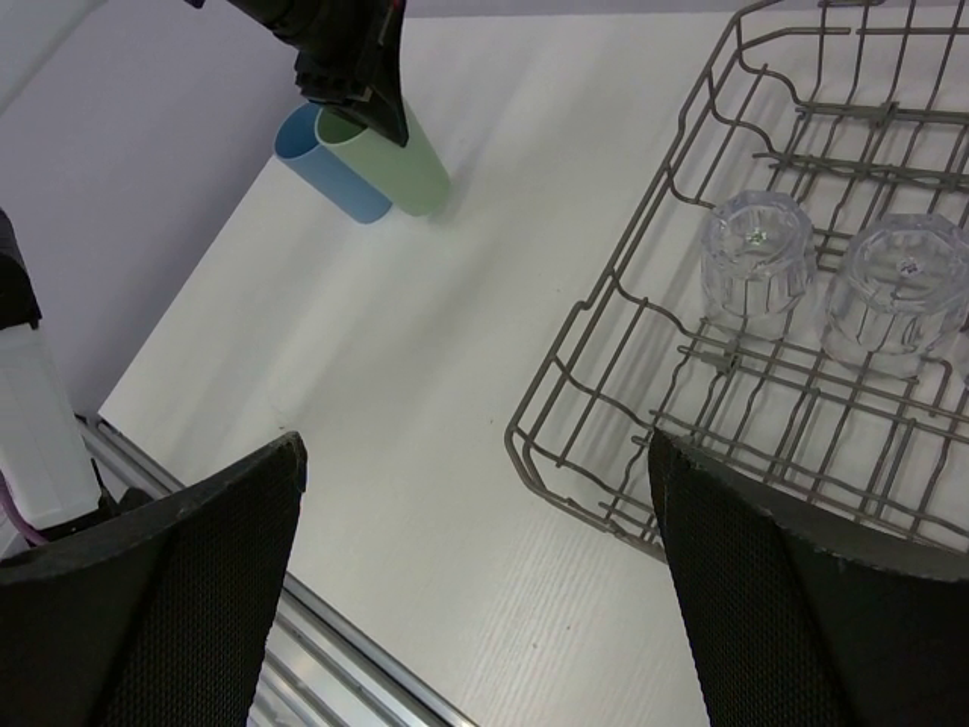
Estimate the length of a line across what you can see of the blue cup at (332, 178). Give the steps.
Physical size: about 13.9 cm
Edges: (288, 118), (366, 223)
Size in pixels = sqrt((366 - 288)^2 + (223 - 118)^2) = 131 px
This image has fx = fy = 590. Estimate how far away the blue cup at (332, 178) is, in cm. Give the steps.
Depth = focal length * physical size / size in pixels = 590 * 13.9 / 131 = 62.6 cm
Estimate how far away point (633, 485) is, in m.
0.45
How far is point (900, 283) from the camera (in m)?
0.34
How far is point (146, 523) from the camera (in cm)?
9.2
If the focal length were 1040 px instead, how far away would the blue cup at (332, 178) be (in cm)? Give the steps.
Depth = focal length * physical size / size in pixels = 1040 * 13.9 / 131 = 110.4 cm
